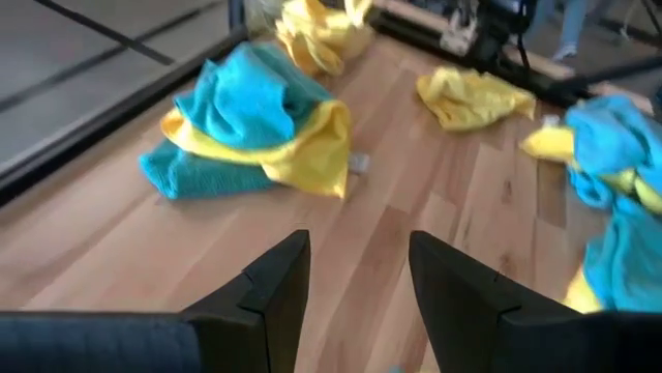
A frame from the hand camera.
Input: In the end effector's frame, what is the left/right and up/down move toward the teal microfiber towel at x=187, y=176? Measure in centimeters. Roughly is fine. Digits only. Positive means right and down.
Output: (-16, 5)
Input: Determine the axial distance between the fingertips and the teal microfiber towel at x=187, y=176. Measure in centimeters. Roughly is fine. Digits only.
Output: 23
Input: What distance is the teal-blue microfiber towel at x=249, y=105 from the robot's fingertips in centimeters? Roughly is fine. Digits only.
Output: 28
